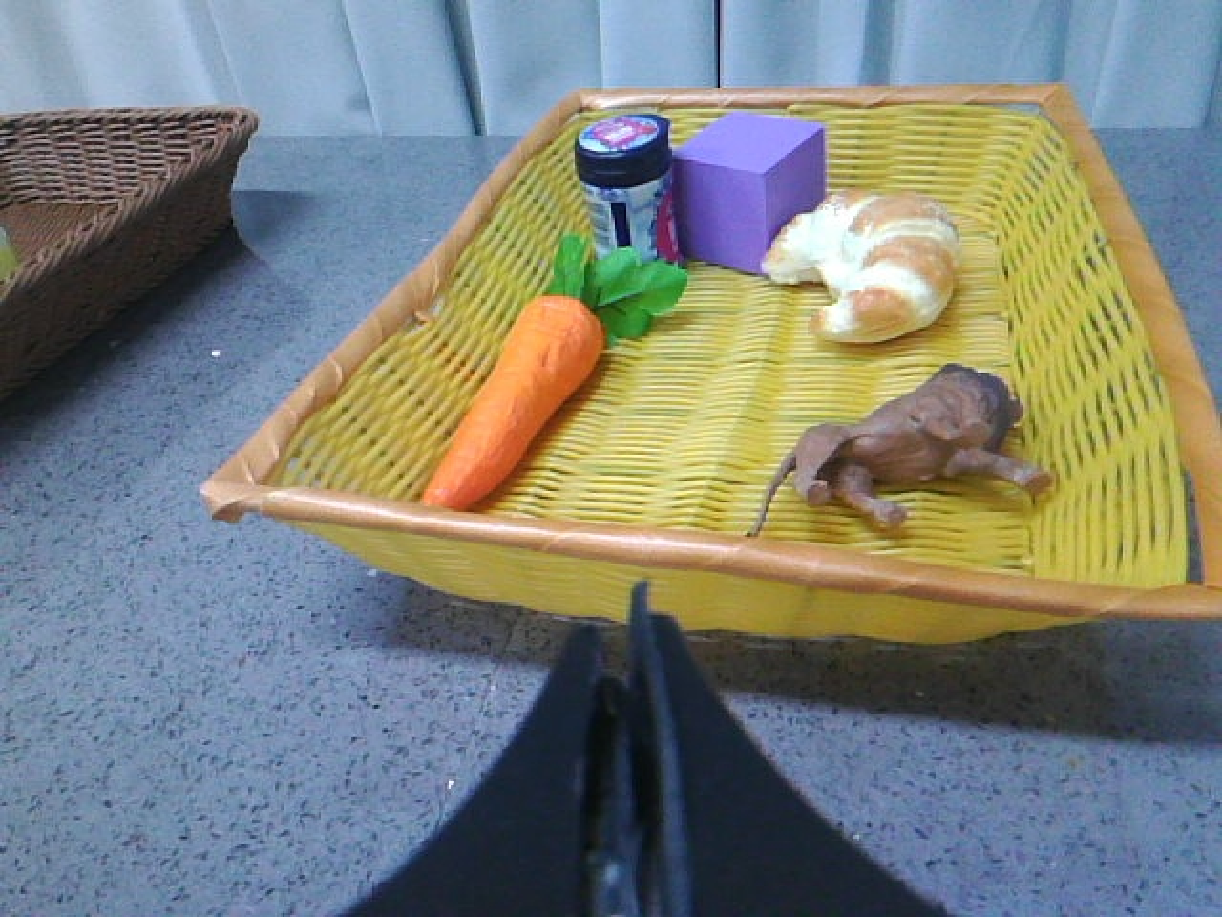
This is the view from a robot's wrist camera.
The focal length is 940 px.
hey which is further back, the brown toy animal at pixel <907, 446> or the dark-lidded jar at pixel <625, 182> The dark-lidded jar
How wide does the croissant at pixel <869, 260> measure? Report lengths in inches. Around 3.7 in
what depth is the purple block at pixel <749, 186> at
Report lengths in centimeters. Around 46.7 cm
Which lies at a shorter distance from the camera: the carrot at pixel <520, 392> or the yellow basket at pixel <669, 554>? The yellow basket
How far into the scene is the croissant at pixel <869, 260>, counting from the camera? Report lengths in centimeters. Around 43.2 cm
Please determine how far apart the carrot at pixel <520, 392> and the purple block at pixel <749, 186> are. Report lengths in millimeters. Around 173 mm
